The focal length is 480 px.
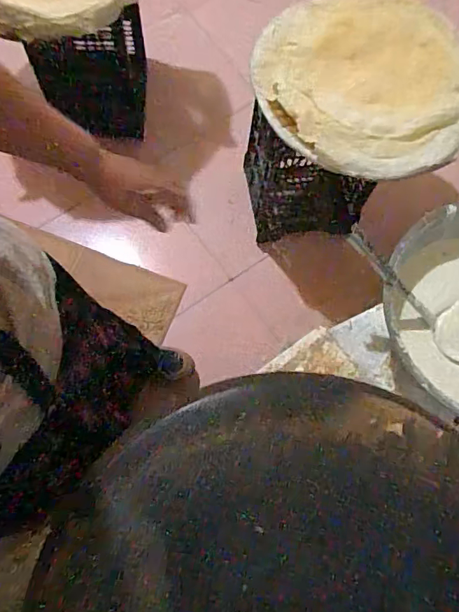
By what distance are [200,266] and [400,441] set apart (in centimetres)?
110.8

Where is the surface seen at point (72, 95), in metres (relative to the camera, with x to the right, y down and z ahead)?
(-0.437, -0.578, 1.340)

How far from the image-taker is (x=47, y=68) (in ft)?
3.984

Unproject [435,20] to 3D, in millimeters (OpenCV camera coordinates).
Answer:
(511, -709, 1255)

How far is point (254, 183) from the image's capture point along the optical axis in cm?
153.6

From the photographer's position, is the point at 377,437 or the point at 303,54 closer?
the point at 377,437

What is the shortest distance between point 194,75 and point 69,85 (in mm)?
548

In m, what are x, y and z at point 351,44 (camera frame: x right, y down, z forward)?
(0.313, -0.671, 1.288)

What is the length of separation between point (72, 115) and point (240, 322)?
77.2 centimetres

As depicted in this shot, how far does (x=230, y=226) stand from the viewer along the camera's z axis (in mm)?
1563

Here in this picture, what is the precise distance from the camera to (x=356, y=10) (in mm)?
1289

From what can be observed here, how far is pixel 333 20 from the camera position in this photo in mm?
1293

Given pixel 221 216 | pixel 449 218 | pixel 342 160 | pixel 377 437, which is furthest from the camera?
pixel 221 216

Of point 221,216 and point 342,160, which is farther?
point 221,216

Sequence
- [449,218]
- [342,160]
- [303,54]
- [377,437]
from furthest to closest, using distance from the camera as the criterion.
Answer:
[303,54]
[342,160]
[449,218]
[377,437]

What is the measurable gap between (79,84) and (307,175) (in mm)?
701

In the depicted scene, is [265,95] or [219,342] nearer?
[265,95]

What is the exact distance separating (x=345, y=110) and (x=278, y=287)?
1.747 feet

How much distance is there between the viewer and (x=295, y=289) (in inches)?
58.61

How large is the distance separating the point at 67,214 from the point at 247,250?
581 millimetres

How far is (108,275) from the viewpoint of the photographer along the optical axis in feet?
4.512

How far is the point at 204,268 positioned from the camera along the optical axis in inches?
60.92

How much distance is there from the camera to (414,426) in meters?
0.522
